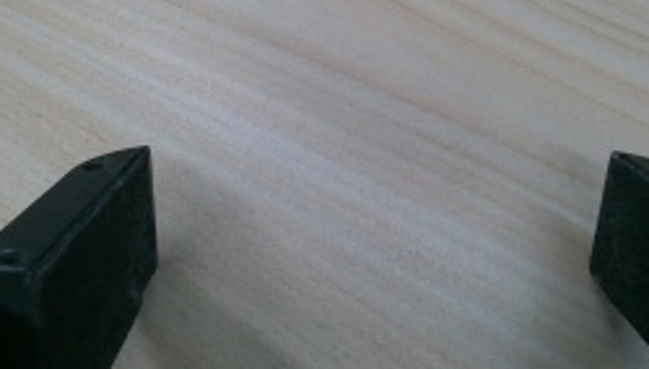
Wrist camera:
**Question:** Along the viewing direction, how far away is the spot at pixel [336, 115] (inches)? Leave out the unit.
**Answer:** 4.6

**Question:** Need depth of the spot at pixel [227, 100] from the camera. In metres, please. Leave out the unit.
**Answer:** 0.118

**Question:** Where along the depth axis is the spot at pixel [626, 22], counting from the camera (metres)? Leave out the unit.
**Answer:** 0.128

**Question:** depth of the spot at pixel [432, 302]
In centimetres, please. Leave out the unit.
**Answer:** 10.2

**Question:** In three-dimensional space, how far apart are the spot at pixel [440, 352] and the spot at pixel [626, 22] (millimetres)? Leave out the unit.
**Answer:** 88

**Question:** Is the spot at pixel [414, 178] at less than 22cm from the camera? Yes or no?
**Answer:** Yes.

